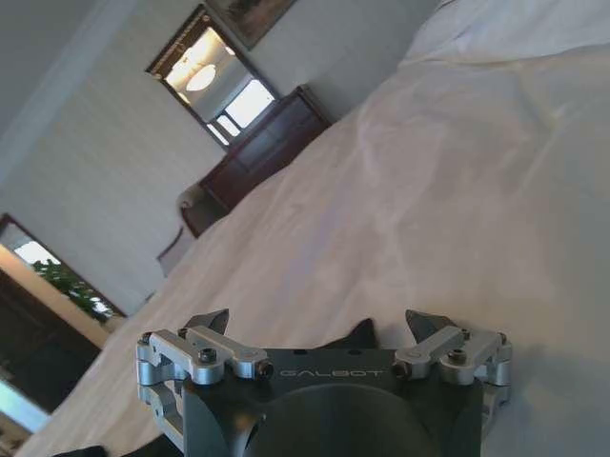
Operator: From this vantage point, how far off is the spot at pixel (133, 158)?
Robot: It's about 3.51 m away.
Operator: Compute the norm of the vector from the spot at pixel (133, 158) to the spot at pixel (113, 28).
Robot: I get 1.09 m.
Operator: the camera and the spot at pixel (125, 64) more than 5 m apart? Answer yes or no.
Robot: No
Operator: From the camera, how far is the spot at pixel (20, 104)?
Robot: Approximately 3.20 m.
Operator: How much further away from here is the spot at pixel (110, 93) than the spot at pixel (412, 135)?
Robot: It's 2.82 m deeper.
